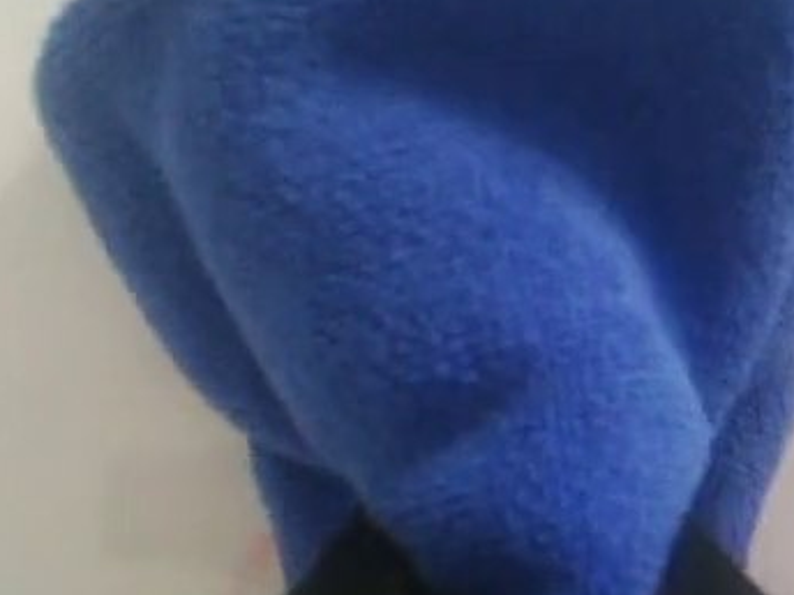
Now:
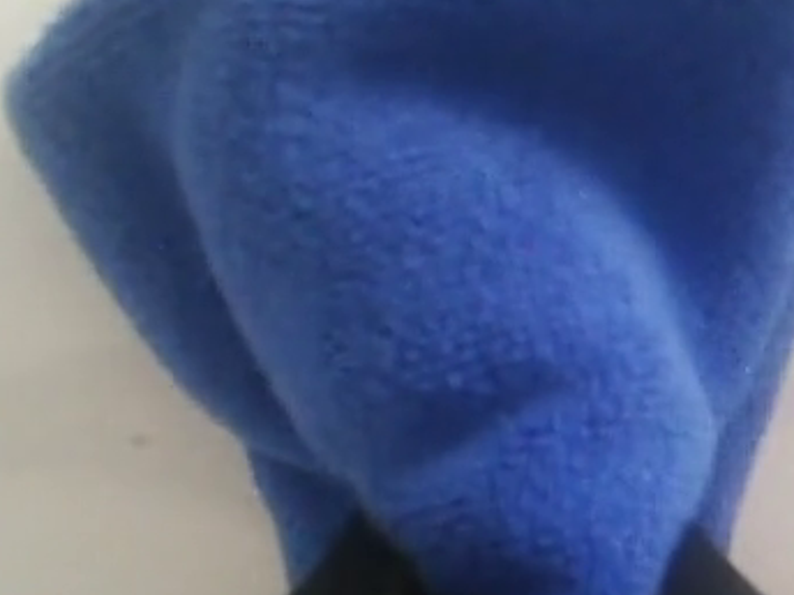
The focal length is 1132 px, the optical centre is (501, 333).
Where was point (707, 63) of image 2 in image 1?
moved
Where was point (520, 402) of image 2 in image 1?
moved
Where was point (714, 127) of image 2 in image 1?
moved
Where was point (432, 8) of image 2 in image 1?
moved
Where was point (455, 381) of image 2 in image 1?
moved
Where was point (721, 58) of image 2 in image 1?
moved
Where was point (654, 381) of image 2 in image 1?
moved
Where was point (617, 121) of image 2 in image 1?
moved
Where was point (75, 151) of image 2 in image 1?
moved
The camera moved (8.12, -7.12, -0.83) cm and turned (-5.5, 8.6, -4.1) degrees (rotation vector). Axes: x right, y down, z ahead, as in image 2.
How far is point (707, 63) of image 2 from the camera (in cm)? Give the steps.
Same point in image 1: it moved, so can't triangulate
Depth by eye ~ 9.0 cm
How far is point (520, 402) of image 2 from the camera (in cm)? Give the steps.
Same point in image 1: it moved, so can't triangulate
Depth by eye ~ 9.2 cm
